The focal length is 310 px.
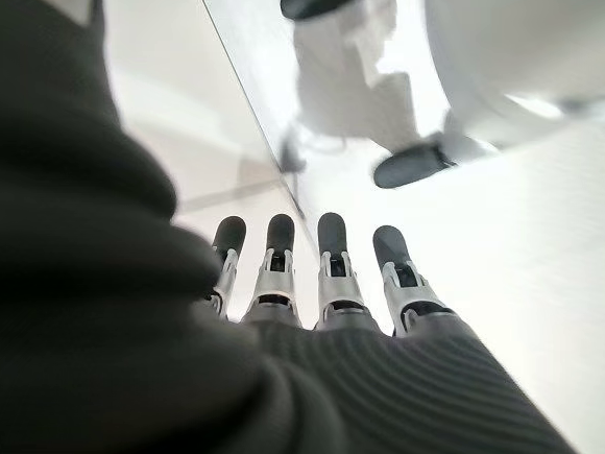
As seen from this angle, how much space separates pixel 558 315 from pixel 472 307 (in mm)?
136

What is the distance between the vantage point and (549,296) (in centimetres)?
54.6

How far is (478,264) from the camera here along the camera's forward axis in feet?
1.800

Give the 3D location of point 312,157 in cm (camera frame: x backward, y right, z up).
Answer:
(-54.4, 1.7, 12.2)

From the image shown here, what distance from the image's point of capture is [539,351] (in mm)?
565

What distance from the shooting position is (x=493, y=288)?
55.4cm

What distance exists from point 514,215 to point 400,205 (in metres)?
0.177

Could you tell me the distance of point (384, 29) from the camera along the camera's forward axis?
1.621 ft

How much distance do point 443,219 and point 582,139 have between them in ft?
0.739

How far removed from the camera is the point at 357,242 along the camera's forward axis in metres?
0.563

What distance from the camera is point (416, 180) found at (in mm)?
496

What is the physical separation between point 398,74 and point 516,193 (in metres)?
0.267

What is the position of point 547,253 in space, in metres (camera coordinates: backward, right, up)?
(-0.534, 0.396, -0.043)

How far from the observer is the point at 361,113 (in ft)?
1.708

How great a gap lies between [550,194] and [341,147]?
13.11 inches

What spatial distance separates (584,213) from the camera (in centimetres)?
51.4

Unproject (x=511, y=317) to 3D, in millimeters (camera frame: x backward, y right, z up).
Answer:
(-560, 357, -156)

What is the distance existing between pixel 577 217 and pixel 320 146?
0.419m
